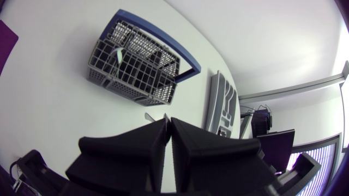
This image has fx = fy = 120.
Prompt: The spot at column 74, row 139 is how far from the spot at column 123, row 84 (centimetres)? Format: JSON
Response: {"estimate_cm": 20.9}

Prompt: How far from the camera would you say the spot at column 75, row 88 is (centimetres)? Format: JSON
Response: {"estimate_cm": 26.2}

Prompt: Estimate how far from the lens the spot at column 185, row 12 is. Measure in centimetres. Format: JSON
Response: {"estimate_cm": 63.8}

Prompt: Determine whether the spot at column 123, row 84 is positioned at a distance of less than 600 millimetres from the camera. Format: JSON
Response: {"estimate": true}

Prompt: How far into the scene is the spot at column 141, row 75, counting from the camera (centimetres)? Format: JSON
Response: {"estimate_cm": 27.1}

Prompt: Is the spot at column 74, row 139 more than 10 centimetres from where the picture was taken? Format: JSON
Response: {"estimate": true}

